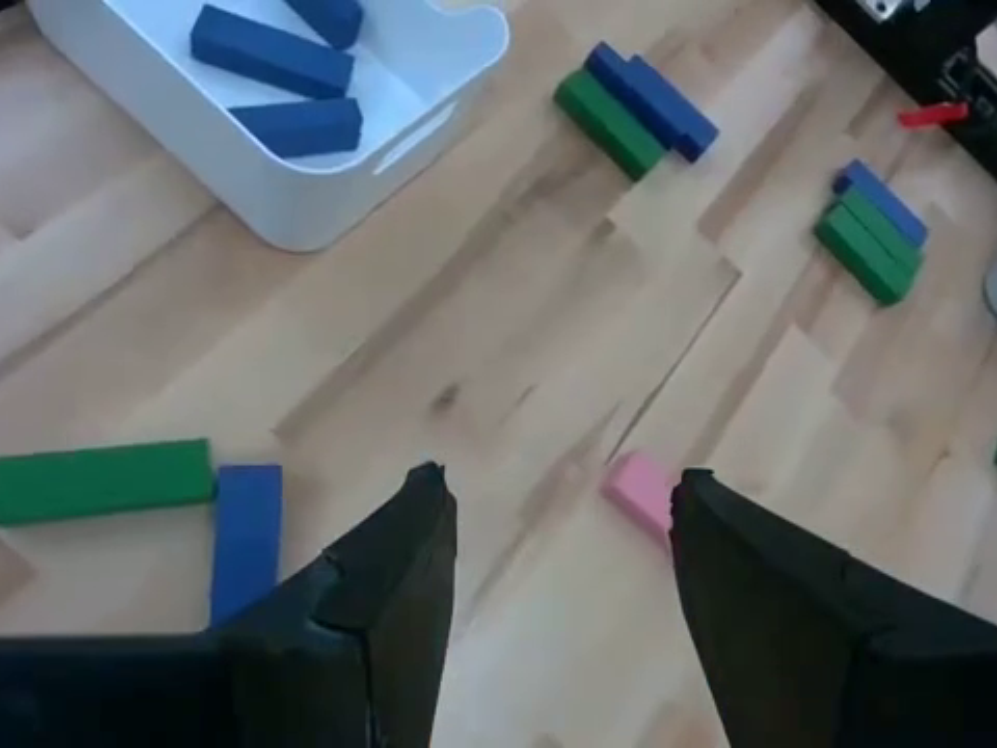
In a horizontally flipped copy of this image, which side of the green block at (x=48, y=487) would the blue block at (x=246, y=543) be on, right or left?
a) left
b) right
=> a
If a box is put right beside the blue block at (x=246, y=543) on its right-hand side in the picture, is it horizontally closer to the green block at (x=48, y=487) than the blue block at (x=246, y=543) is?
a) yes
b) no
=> b
